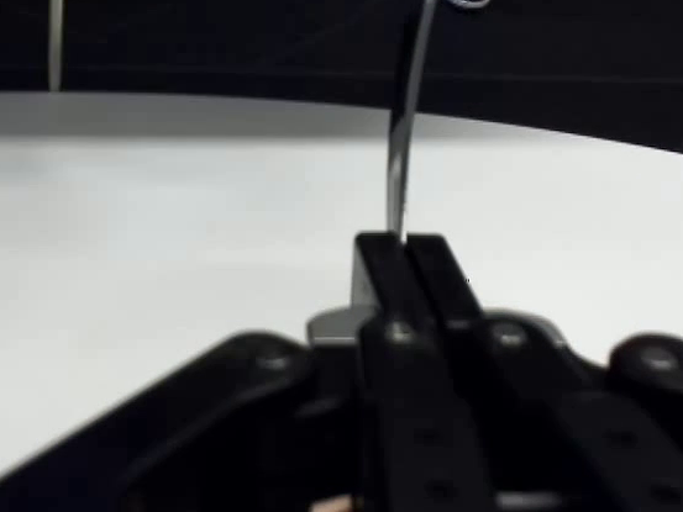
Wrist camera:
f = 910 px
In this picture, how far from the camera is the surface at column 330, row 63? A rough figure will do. 139 centimetres
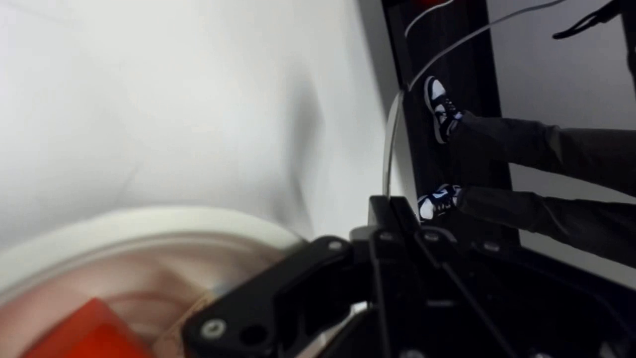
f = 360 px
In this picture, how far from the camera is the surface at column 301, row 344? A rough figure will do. 11 centimetres
